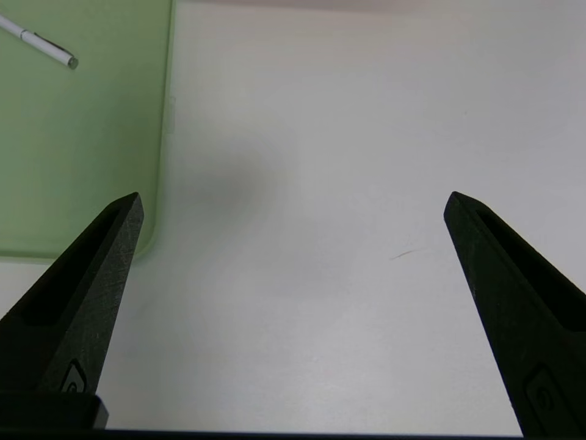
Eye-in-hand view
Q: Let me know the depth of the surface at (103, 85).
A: Around 0.317 meters
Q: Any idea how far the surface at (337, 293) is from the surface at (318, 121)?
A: Around 0.144 meters
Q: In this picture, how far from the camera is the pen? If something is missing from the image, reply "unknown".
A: Around 0.310 meters
